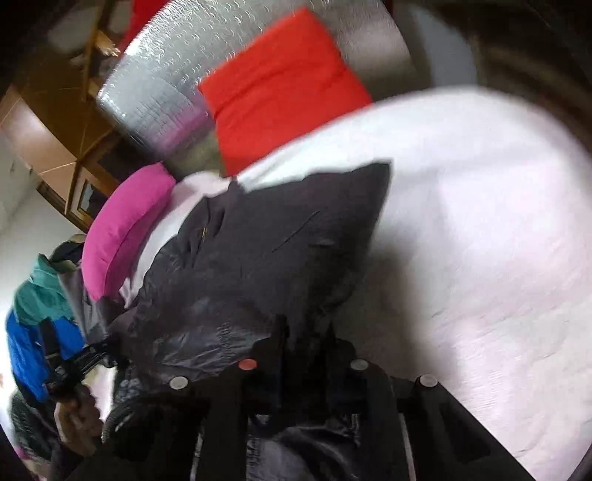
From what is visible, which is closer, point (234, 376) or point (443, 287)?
point (234, 376)

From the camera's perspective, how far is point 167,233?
40.5cm

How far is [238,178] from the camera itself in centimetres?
39.1

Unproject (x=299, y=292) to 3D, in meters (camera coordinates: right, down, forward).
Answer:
(-0.001, 0.020, 0.138)

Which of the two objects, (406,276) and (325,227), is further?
(325,227)

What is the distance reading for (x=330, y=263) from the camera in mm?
144

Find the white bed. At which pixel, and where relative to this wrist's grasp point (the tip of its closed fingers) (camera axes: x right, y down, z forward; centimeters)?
(481, 222), offset (12.9, -6.4, -0.7)

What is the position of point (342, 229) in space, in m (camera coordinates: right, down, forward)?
(0.029, -0.022, 0.153)

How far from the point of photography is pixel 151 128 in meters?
0.59

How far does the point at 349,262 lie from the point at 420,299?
0.172 feet

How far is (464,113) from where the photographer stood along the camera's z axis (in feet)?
0.60

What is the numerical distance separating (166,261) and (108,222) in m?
0.20

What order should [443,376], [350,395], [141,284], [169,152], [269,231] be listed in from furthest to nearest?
[169,152], [141,284], [269,231], [443,376], [350,395]

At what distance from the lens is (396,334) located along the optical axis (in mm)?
123

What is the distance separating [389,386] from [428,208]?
14.0cm

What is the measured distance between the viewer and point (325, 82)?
354 mm

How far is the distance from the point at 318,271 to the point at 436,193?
118mm

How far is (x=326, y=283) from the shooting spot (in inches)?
5.46
